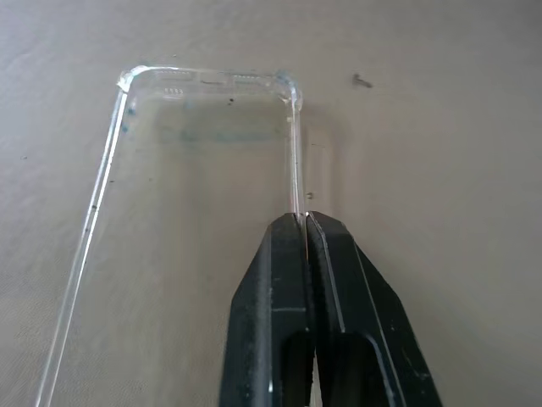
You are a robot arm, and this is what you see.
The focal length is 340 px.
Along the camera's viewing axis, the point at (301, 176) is 11 cm out.
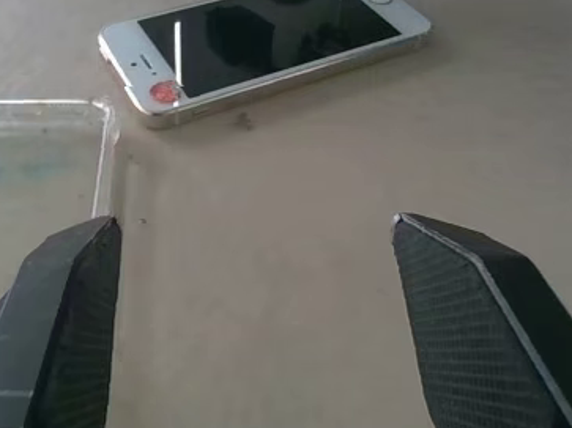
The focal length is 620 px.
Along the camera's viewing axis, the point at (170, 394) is 14 cm out.
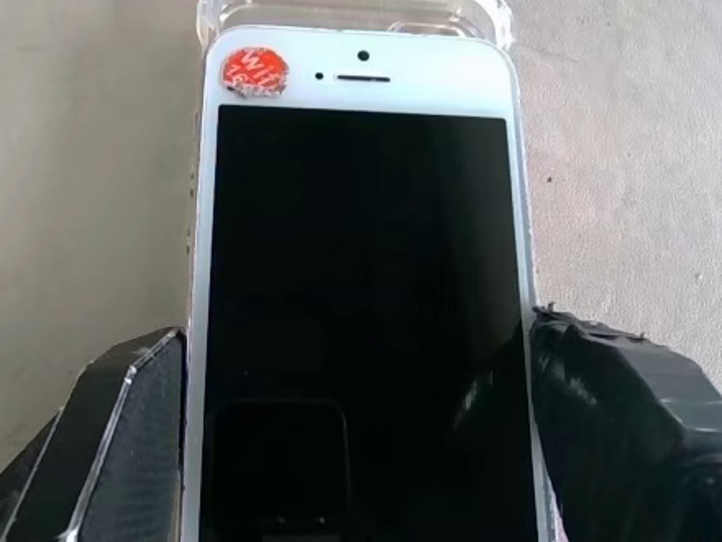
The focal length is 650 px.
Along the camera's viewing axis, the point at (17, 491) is 6 cm out.
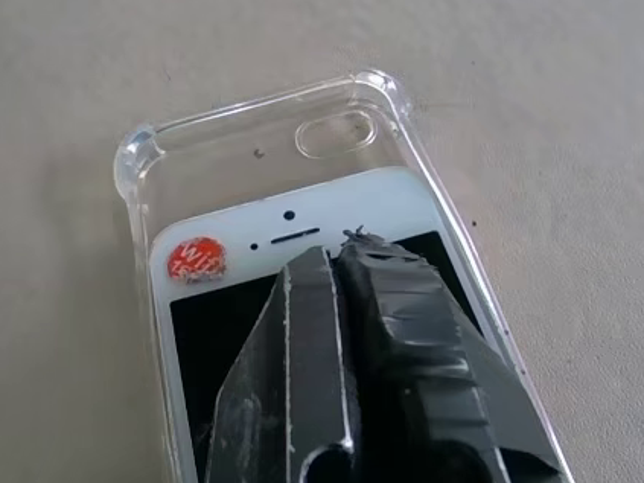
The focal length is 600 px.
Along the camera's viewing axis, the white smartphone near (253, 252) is 11 cm out.
